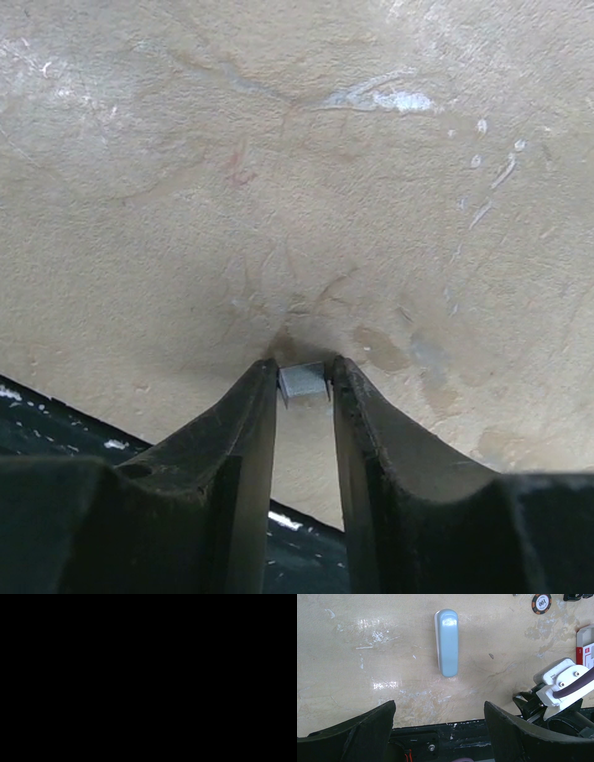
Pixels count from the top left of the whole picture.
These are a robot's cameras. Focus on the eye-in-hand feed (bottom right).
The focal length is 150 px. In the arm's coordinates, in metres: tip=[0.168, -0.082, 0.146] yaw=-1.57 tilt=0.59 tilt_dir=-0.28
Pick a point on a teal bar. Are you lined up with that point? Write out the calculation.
Teal bar: pixel (447, 641)
Spot straight below the gripper: (429, 672)
Gap right in the image: about 0.024 m
Gap up in the image: about 0.058 m
Image right, in the arm's axes = (cos(yaw), sin(yaw)) = (cos(-1.57), sin(-1.57)) = (0.001, -1.000)
Image up, in the arm's axes = (-sin(yaw), cos(yaw)) = (1.000, 0.001)
Move = gap right * image right + gap up * image up = 0.024 * (0.001, -1.000) + 0.058 * (1.000, 0.001) = (0.058, -0.024) m
Target = tip + move = (0.168, -0.082) + (0.058, -0.024) = (0.226, -0.106) m
Length of the move = sqrt(0.058^2 + (-0.024)^2) = 0.063 m
Lined up (within 0.02 m)? 0.063 >= 0.02, so no
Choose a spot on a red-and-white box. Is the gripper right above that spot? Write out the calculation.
Red-and-white box: pixel (586, 646)
Spot straight below the gripper: (429, 672)
Gap right in the image: about 0.328 m
Gap up in the image: about 0.049 m
Image right, in the arm's axes = (cos(yaw), sin(yaw)) = (cos(-1.57), sin(-1.57)) = (0.001, -1.000)
Image up, in the arm's axes = (-sin(yaw), cos(yaw)) = (1.000, 0.001)
Move = gap right * image right + gap up * image up = 0.328 * (0.001, -1.000) + 0.049 * (1.000, 0.001) = (0.049, -0.328) m
Target = tip + move = (0.168, -0.082) + (0.049, -0.328) = (0.217, -0.410) m
Length of the move = sqrt(0.049^2 + (-0.328)^2) = 0.332 m
Lined up (within 0.02 m)? 0.332 >= 0.02, so no
